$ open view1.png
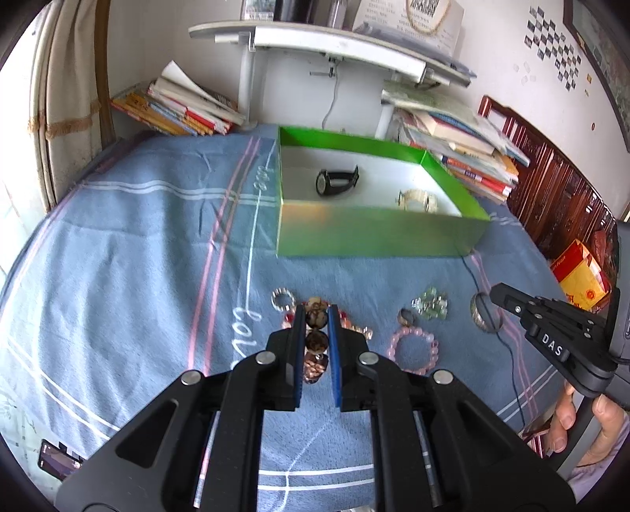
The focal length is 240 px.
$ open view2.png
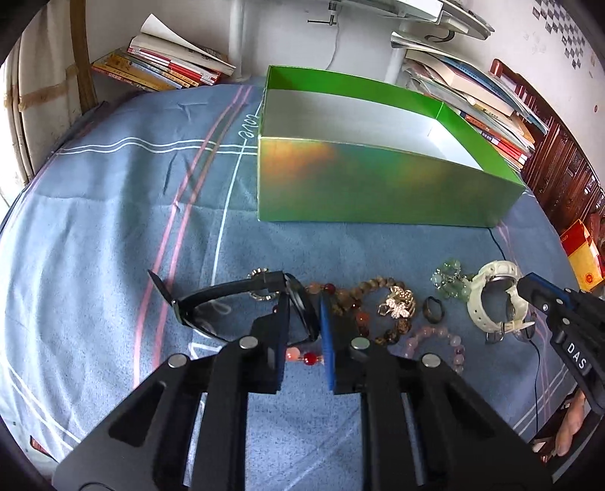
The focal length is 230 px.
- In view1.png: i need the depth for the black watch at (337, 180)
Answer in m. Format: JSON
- {"estimate_m": 0.362}
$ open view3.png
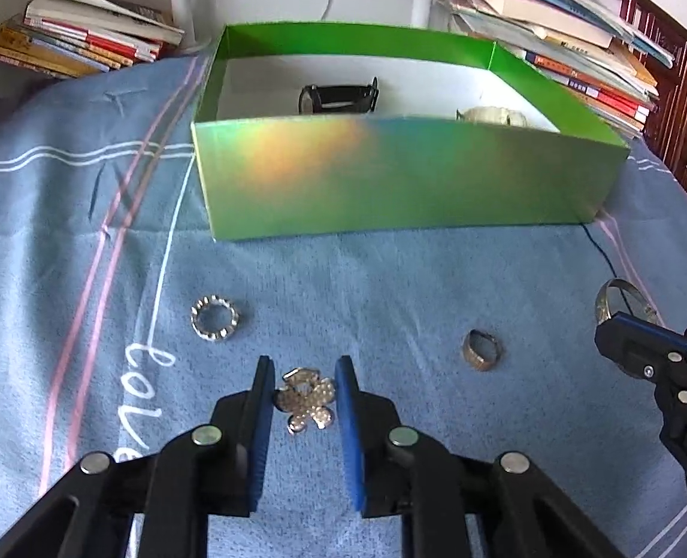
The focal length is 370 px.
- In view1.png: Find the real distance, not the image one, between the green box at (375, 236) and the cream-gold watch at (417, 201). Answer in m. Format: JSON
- {"estimate_m": 0.156}
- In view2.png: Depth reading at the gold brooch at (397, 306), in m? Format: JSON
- {"estimate_m": 0.138}
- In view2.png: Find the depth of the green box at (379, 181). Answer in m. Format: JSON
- {"estimate_m": 0.150}
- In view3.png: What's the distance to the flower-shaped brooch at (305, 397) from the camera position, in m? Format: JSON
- {"estimate_m": 0.115}
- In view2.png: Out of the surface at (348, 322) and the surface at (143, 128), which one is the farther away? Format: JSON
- {"estimate": "surface at (143, 128)"}
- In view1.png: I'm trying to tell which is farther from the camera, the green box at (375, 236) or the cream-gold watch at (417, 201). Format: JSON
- {"estimate": "cream-gold watch"}
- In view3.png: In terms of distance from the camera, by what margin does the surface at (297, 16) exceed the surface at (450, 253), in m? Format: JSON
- {"estimate_m": 0.269}
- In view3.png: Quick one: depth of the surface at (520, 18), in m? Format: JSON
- {"estimate_m": 0.282}
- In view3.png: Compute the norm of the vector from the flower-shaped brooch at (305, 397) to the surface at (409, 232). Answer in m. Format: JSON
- {"estimate_m": 0.128}
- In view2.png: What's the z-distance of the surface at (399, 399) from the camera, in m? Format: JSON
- {"estimate_m": 0.049}
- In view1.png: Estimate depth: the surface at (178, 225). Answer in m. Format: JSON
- {"estimate_m": 0.261}
